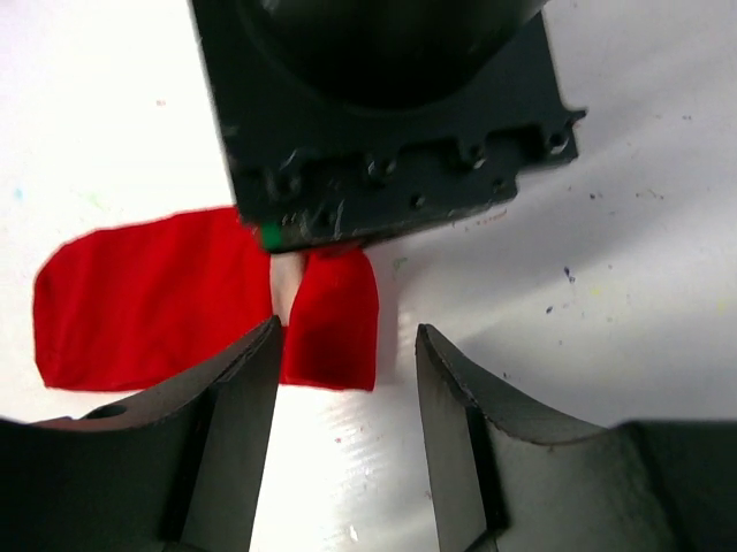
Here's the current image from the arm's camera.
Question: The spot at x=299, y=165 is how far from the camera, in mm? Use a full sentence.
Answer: From where the picture was taken, the spot at x=299, y=165 is about 86 mm away.

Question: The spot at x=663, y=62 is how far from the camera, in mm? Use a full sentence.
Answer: From where the picture was taken, the spot at x=663, y=62 is about 182 mm away.

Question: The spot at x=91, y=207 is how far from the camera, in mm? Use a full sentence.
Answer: From where the picture was taken, the spot at x=91, y=207 is about 247 mm away.

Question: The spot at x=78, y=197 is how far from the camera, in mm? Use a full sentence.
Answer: From where the picture was taken, the spot at x=78, y=197 is about 251 mm away.

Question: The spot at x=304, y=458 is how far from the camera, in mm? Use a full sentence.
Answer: From where the picture was taken, the spot at x=304, y=458 is about 193 mm away.

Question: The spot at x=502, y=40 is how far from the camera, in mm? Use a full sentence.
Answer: From where the picture was taken, the spot at x=502, y=40 is about 74 mm away.

